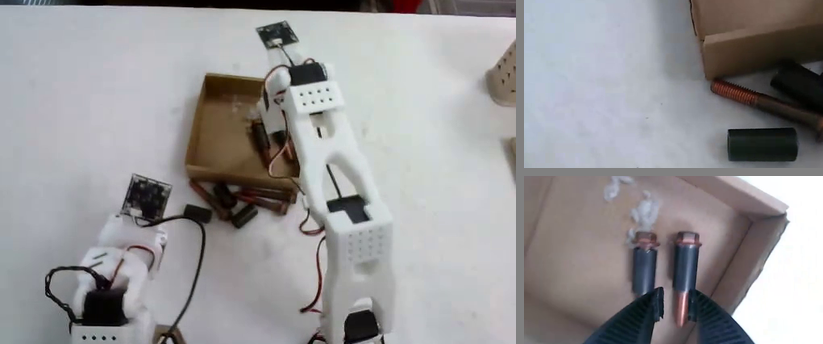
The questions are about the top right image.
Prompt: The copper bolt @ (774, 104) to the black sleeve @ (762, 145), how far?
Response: 0.028 m.

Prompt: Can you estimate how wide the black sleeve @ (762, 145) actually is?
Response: 0.018 m.

